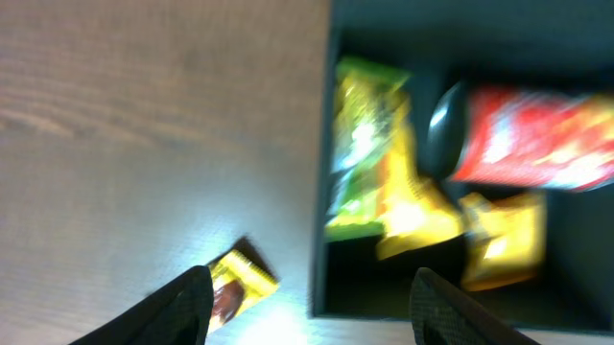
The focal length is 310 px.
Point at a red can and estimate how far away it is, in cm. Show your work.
Pixel: (538, 134)
Edges: (518, 185), (526, 89)
Apparent size = √((526 - 518)² + (185 - 89)²) = 96 px
Actual size ≈ 6.2 cm
Distance = focal length × actual size / apparent size = 310 × 6.2 / 96 = 20.0 cm
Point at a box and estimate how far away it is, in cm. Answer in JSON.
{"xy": [451, 39], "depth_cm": 19.6}
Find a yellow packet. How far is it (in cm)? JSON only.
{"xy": [244, 286], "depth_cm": 26.0}
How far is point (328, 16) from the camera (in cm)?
25.9
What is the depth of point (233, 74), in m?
0.263
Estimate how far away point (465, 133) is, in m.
0.197
